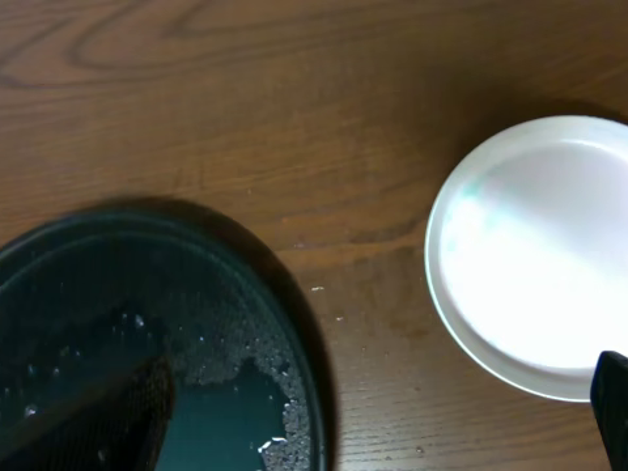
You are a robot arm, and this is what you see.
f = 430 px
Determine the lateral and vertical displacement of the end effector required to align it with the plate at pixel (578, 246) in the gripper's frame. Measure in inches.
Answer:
Move 5.6 in right and 2.4 in down.
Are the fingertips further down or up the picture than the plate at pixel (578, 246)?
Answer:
In the picture, the fingertips appear further down.
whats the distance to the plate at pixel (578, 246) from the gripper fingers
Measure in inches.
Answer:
Distance is 9.9 in.
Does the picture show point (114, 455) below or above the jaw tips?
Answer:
Point (114, 455) appears below the jaw tips in the picture.
